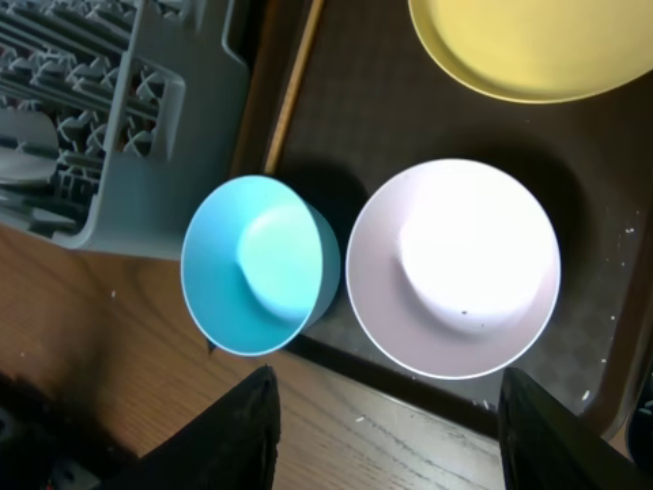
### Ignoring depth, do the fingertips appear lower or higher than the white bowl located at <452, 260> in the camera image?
lower

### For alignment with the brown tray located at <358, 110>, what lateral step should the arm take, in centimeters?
2.0 cm left

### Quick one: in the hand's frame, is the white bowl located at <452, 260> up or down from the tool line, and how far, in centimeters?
5.6 cm down

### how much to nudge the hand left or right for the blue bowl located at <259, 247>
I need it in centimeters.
9.9 cm left

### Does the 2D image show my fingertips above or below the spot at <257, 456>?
above

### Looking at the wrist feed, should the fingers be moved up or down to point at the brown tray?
up

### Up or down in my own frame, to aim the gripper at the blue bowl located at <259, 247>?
down

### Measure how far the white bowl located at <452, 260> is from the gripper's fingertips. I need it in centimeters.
19.4 cm

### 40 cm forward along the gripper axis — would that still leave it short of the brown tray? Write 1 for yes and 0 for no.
0

